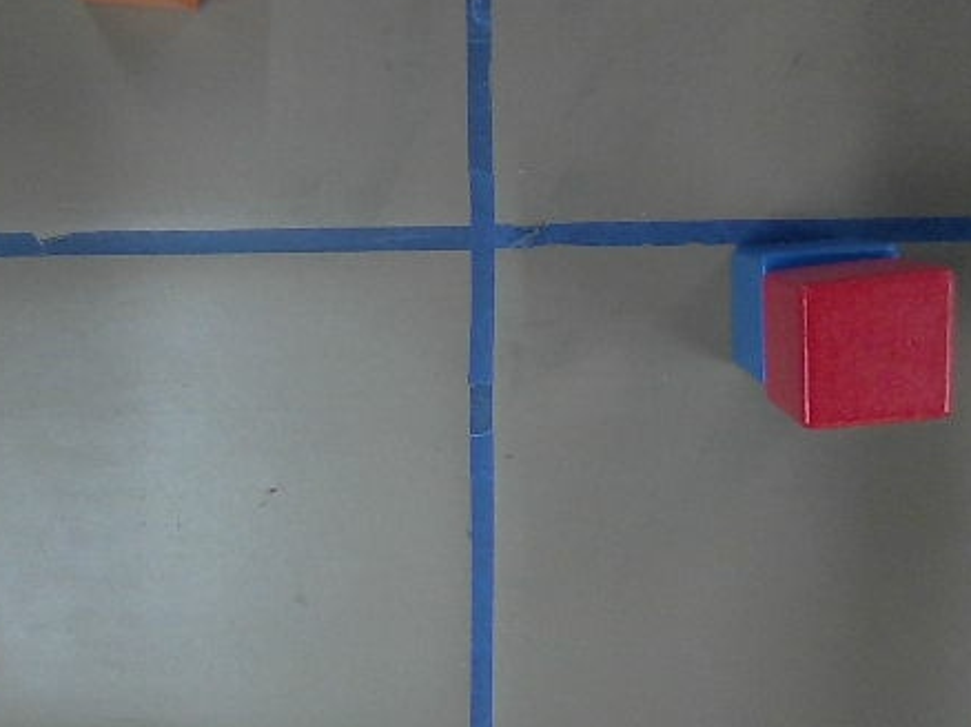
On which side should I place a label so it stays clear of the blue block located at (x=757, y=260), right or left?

Left.

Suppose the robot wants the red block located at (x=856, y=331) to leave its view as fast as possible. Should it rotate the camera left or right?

Left.

